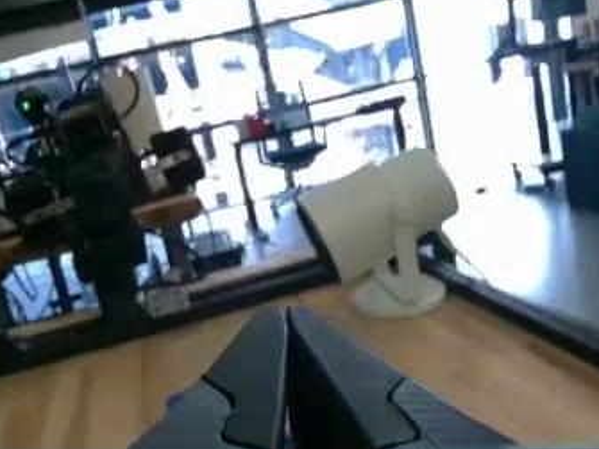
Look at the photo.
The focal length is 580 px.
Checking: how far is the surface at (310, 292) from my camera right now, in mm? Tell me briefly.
The surface at (310, 292) is at a depth of 764 millimetres.
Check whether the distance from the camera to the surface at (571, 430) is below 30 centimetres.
no
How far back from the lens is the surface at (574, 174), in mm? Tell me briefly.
The range from the camera to the surface at (574, 174) is 3615 millimetres.
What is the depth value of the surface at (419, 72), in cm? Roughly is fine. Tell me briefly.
In camera coordinates, the surface at (419, 72) has a depth of 474 centimetres.
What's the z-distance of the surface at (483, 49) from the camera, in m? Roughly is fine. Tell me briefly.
From the viewpoint of this photo, the surface at (483, 49) is 4.64 metres away.
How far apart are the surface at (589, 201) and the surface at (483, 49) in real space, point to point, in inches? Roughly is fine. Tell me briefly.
The surface at (589, 201) and the surface at (483, 49) are 65 inches apart.
